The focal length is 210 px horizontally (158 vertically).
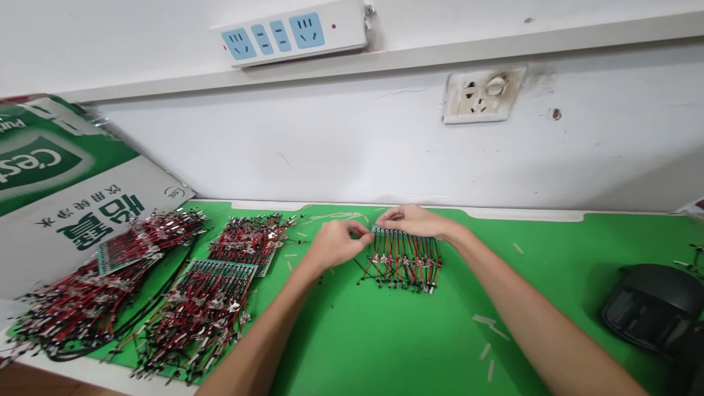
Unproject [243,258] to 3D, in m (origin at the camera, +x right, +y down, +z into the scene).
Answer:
(-0.192, 0.143, 0.390)

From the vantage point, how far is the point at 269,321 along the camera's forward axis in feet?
0.83

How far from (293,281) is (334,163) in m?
0.28

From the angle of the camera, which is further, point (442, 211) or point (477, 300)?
point (442, 211)

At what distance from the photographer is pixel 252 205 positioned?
538 mm

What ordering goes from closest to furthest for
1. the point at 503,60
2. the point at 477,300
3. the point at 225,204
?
1. the point at 503,60
2. the point at 477,300
3. the point at 225,204

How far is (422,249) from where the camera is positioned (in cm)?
34.8

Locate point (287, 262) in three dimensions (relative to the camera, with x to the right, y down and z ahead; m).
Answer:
(-0.114, 0.151, 0.384)

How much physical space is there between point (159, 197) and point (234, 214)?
0.20 metres

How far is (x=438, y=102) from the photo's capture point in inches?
11.05

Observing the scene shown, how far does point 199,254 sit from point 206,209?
0.18m

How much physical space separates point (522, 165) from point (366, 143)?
0.900ft

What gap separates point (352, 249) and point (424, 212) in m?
0.13

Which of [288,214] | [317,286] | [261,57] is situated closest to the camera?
[261,57]

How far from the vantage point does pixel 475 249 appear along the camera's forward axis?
26.1 cm

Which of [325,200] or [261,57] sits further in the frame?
[325,200]

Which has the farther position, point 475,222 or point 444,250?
point 475,222

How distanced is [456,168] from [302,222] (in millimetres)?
341

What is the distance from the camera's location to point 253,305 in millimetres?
333

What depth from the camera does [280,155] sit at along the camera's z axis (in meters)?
0.43

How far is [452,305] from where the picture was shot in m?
0.28

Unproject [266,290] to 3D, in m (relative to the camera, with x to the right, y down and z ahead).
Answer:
(-0.137, 0.194, 0.352)

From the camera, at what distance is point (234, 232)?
433 millimetres
